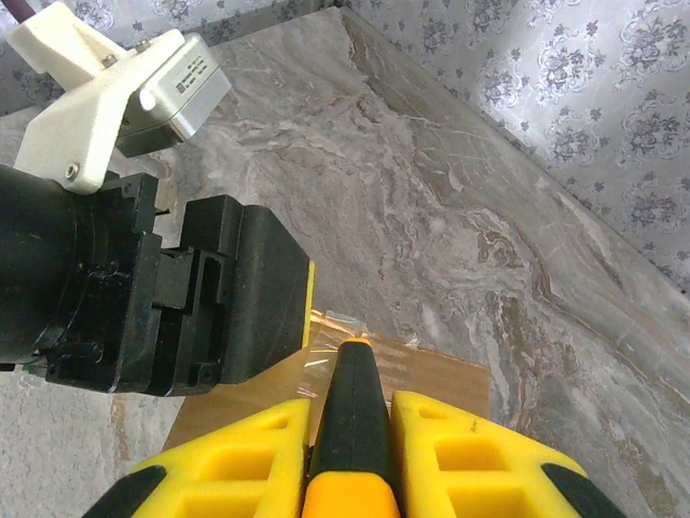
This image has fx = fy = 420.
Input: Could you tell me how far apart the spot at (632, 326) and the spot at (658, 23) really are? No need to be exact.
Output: 288 millimetres
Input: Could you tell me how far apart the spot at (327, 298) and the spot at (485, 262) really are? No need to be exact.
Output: 172 millimetres
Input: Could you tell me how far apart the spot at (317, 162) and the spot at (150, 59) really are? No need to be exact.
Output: 326 millimetres
